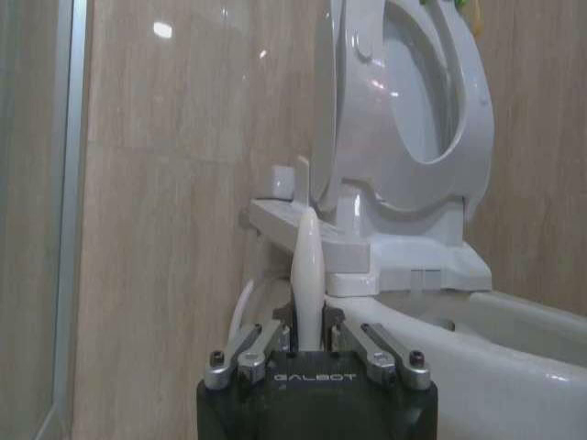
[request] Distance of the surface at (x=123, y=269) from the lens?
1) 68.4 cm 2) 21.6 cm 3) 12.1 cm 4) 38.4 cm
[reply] 1)
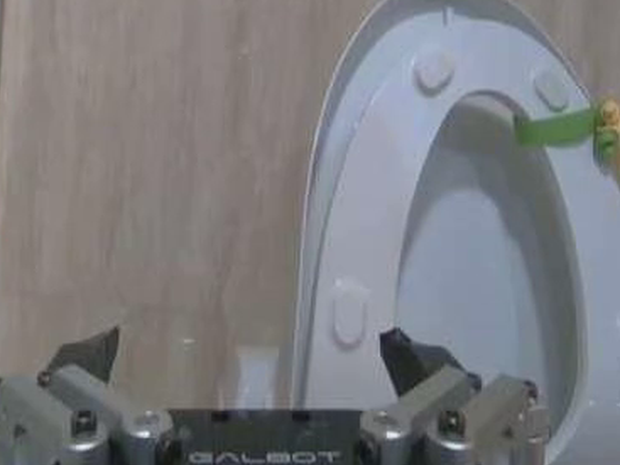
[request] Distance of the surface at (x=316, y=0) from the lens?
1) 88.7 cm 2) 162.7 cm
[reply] 1)
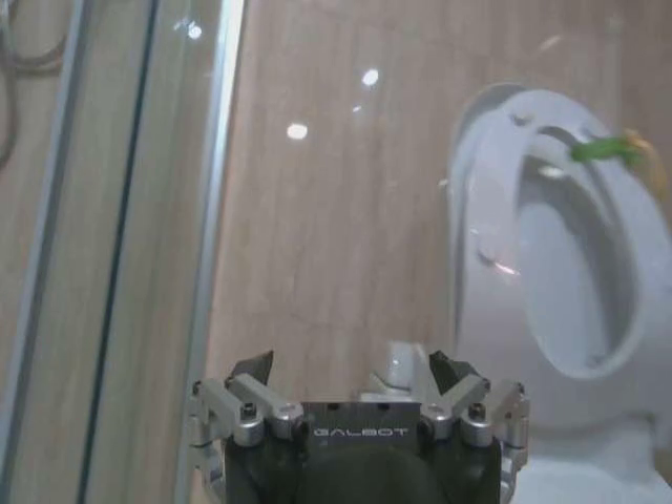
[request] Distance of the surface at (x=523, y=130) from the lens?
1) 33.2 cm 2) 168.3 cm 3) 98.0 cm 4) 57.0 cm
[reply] 4)
